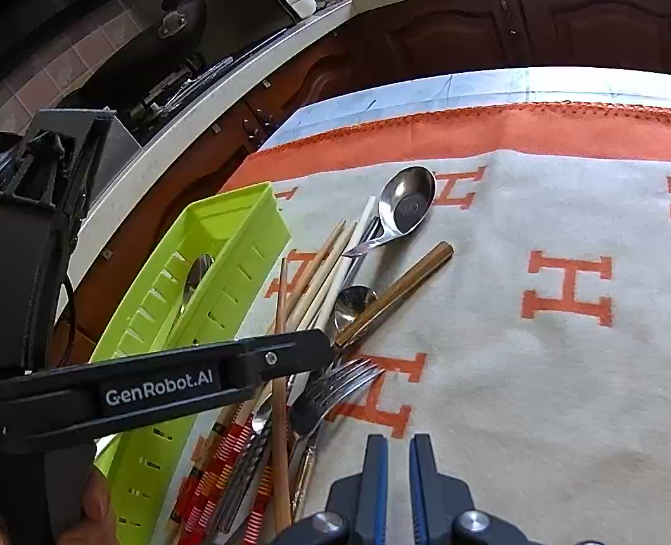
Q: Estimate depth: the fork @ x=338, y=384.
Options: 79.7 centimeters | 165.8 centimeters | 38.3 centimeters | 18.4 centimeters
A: 18.4 centimeters
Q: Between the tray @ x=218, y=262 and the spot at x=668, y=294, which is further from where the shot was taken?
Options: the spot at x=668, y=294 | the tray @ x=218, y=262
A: the tray @ x=218, y=262
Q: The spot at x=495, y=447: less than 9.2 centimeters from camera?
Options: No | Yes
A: No
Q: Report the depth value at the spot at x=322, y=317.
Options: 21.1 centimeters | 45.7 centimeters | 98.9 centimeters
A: 21.1 centimeters
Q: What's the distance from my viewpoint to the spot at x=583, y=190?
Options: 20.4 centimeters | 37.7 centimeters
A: 20.4 centimeters
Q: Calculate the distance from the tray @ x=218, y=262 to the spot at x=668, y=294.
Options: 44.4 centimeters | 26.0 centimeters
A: 26.0 centimeters
